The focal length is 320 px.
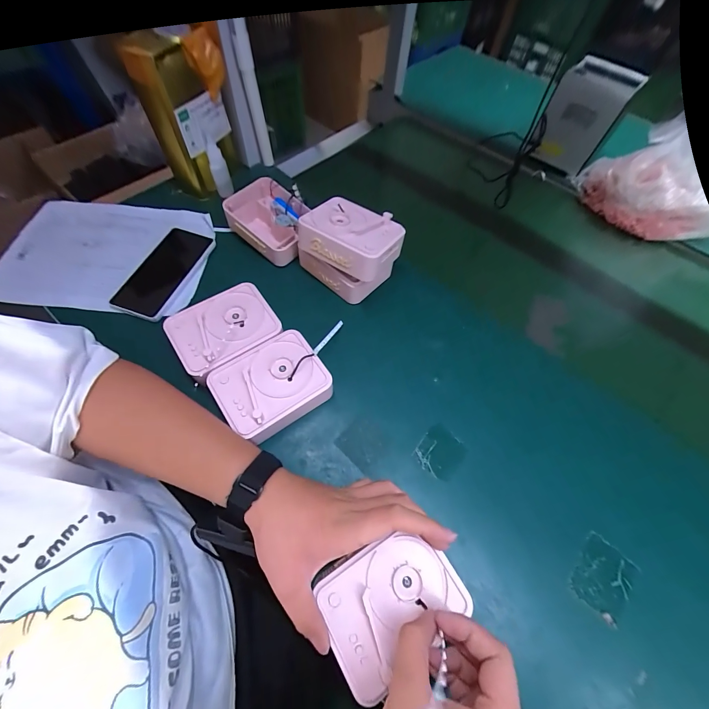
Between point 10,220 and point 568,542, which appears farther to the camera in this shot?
point 10,220

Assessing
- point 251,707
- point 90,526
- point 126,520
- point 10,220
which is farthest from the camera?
point 10,220

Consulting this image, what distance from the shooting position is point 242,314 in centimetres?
40.7

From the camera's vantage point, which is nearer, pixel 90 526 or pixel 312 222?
pixel 90 526

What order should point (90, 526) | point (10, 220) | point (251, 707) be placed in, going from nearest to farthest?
point (90, 526) → point (251, 707) → point (10, 220)

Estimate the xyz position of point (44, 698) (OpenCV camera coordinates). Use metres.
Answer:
(-0.210, 0.233, 0.214)

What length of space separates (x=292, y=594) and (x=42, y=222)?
64.4cm

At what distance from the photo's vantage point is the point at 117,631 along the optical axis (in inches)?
10.43

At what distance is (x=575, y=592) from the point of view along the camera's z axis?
331 mm

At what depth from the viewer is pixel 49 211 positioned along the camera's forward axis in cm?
50.2

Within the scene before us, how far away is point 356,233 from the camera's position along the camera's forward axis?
41.0 cm

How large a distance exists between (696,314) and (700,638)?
58.6cm

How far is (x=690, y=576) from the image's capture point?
1.143ft

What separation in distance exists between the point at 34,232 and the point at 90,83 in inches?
41.24

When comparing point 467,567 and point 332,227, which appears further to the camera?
point 332,227

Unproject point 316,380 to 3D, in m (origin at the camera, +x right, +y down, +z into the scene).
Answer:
(-0.046, 0.031, 0.374)

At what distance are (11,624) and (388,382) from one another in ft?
1.239

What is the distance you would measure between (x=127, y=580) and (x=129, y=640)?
0.149ft

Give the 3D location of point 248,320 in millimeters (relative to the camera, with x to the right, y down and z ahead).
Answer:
(-136, -44, 405)

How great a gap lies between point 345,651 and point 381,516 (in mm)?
117

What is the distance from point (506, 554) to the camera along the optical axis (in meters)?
0.351

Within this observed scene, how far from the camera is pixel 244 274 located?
0.507 meters

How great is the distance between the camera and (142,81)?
382 millimetres
